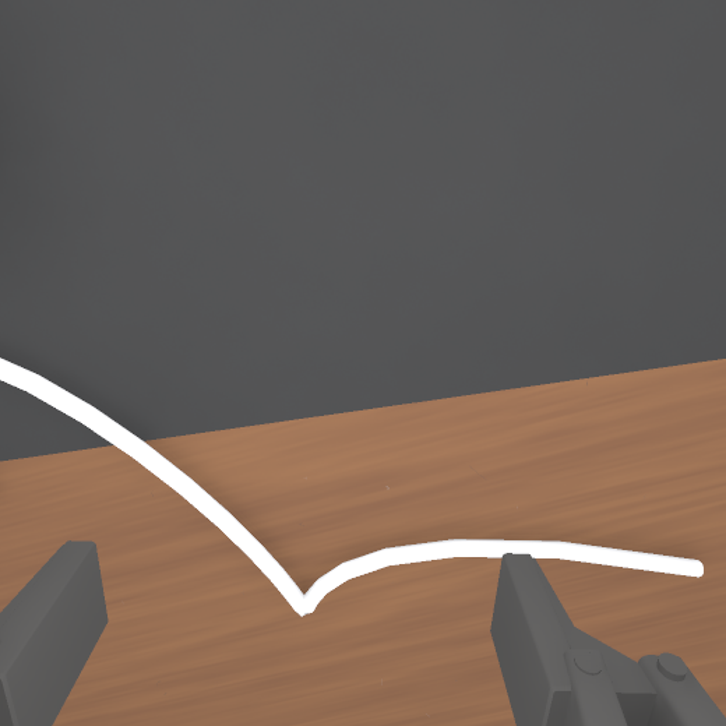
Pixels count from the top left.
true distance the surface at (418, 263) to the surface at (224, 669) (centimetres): 19.7
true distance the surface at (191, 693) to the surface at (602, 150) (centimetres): 27.3
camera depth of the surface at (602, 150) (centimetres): 16.2
